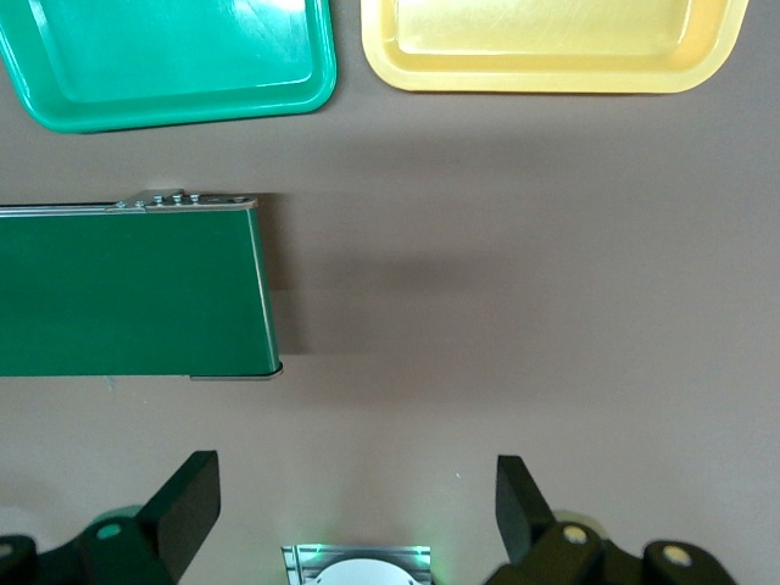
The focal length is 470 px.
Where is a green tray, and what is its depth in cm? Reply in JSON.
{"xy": [99, 66], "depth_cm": 37.7}
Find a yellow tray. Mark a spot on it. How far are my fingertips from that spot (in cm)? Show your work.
Where the fingertips would meet: at (362, 466), depth ≈ 16.4 cm
Yellow tray: at (427, 45), depth ≈ 36.1 cm
Forward = object depth − fingertip depth = 36.1 − 16.4 = 19.7 cm
Right of the fingertips ≈ 3.7 cm
Down from the fingertips ≈ -25.1 cm
Distance = √(forward² + right² + down²) = √(19.7² + 3.7² + (-25.1)²) = 32.1 cm
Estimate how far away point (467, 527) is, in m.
0.596
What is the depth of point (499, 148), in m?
0.393
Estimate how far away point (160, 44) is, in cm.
36.9
